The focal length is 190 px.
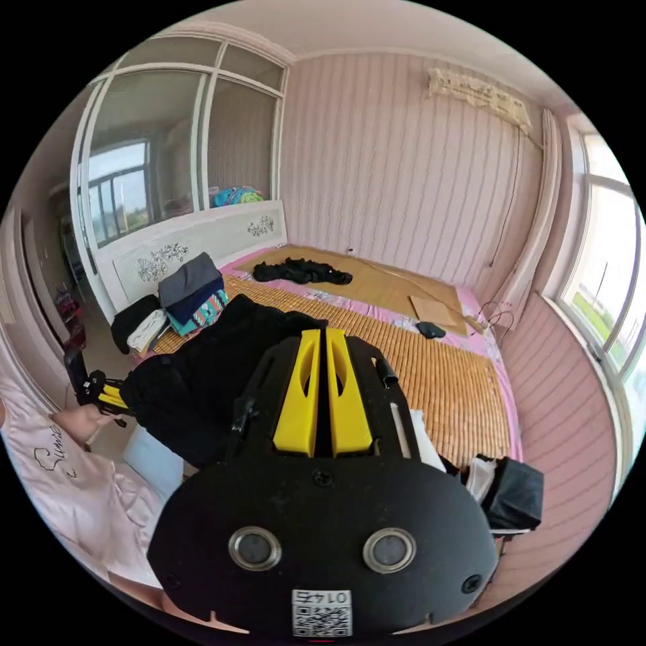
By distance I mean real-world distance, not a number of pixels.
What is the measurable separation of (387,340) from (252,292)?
2.869 ft

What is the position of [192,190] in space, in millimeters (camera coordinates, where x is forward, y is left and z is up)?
(991, 1003, 1069)

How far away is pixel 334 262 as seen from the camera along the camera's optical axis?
1.673 metres

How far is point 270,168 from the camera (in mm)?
1449

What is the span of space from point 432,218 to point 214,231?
1851 mm

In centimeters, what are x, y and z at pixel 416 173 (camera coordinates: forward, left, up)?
(117.5, -79.6, 134.4)

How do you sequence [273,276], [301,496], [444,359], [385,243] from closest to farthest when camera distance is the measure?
[301,496], [444,359], [273,276], [385,243]

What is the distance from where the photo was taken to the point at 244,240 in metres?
1.525

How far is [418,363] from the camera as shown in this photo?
31.35 inches

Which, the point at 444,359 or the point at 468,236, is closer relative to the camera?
the point at 444,359

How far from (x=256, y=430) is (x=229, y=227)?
171.2 cm

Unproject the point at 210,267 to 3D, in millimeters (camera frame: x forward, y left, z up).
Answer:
(768, 536, 295)

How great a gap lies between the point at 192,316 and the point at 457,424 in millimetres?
1214

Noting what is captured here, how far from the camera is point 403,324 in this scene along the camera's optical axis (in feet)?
3.346

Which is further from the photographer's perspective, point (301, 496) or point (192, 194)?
point (192, 194)

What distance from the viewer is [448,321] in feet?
3.549

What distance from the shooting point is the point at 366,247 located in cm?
177.7

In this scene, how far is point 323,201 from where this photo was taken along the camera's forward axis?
1633 mm

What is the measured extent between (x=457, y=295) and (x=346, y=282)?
1.016m

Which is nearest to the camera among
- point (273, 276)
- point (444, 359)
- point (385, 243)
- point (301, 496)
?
point (301, 496)

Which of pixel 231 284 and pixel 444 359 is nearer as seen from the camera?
pixel 444 359

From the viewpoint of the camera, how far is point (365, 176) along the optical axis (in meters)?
1.356

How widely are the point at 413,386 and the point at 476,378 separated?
0.388 metres
